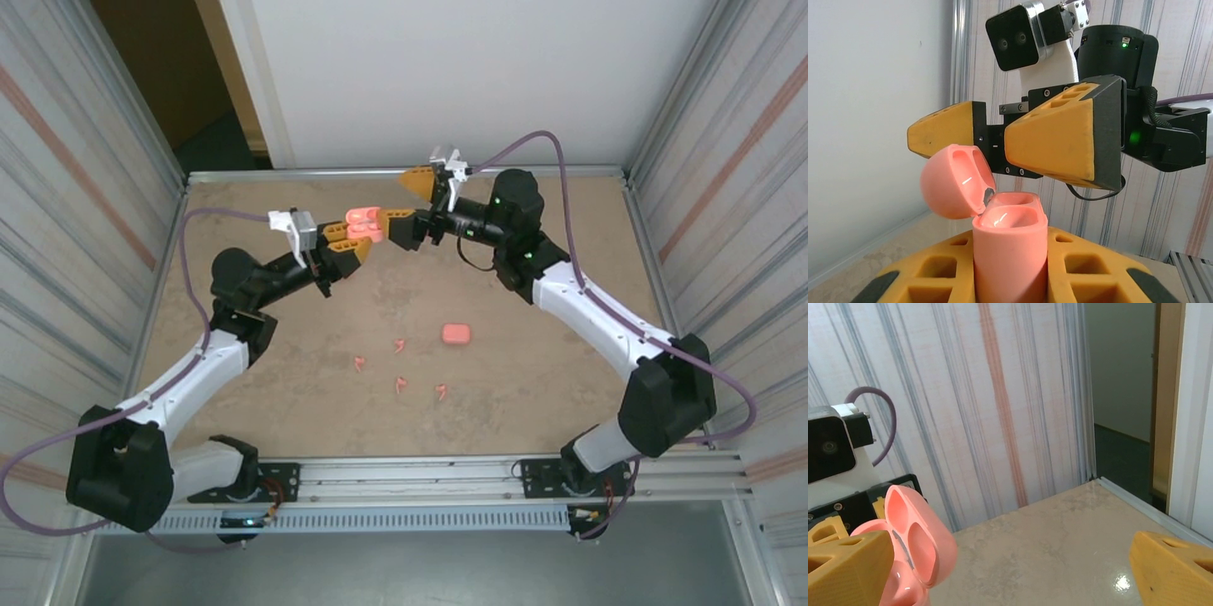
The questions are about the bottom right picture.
The left/right gap between the gripper fingers and the lid at pixel (918, 540) measures 0.040 m to the left.
The lid at pixel (918, 540) lies ahead of the gripper tips, along the gripper axis, by 0.010 m.
